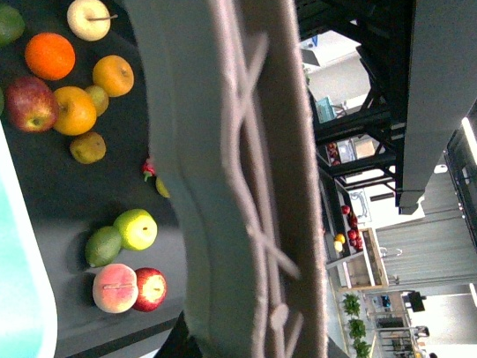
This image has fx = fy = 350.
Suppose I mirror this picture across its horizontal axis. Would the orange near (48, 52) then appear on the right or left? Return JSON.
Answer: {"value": "left"}
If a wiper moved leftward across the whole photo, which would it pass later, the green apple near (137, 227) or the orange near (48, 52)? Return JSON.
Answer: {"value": "the orange"}
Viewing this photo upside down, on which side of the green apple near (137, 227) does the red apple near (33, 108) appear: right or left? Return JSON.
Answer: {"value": "right"}
